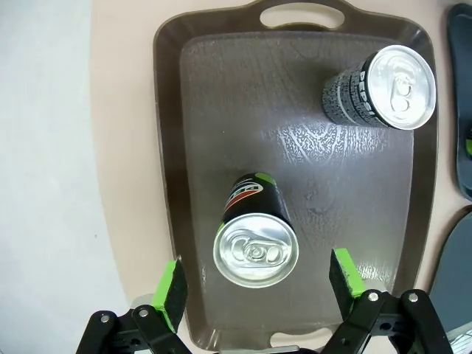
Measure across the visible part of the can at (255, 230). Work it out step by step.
True size ≈ 4.7 cm
Edge pixels: (214, 244), (289, 219)
Apparent size = √((289 - 214)² + (244 - 219)²) = 79 px
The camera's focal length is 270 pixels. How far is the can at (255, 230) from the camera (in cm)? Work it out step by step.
Depth = focal length × true size / apparent size = 270 × 4.7 / 79 = 16.1 cm
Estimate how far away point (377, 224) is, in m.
0.276
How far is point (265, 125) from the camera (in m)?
0.250
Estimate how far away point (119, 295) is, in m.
0.320
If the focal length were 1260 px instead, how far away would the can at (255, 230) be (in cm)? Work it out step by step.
Depth = focal length × true size / apparent size = 1260 × 4.7 / 79 = 75.0 cm
